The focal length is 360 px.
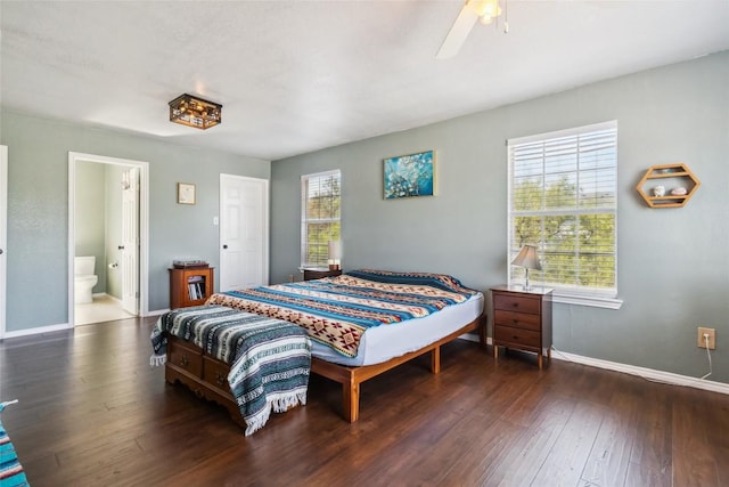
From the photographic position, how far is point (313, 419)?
2133 millimetres

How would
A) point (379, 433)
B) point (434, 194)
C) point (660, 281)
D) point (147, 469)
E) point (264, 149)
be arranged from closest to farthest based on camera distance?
point (147, 469) → point (379, 433) → point (660, 281) → point (434, 194) → point (264, 149)

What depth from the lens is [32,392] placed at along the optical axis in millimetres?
2455

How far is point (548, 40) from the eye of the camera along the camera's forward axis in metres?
2.39

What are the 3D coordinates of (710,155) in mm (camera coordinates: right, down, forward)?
(2495, -633, 2576)

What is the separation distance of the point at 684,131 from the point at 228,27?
3316 mm

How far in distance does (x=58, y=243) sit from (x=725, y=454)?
5875mm

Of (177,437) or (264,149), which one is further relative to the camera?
(264,149)

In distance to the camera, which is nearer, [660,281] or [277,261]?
[660,281]

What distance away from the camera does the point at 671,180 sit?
8.95 ft

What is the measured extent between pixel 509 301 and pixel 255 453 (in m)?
2.32

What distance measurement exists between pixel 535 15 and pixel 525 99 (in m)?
1.41

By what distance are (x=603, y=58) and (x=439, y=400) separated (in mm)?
2742

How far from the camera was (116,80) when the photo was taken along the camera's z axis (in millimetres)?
2961

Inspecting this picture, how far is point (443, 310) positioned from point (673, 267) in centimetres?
175

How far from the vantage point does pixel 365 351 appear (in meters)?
2.13

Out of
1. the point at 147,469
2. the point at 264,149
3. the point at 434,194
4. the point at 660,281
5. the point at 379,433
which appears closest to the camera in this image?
the point at 147,469

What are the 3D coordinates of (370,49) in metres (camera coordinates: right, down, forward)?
(0.04, -1.35, 2.50)

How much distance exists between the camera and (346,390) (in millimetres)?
2137

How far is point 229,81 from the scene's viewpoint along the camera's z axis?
3.01m

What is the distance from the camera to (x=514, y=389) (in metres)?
2.56

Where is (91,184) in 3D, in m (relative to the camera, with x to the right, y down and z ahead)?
(-4.75, -1.03, 6.22)

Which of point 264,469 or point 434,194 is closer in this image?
point 264,469
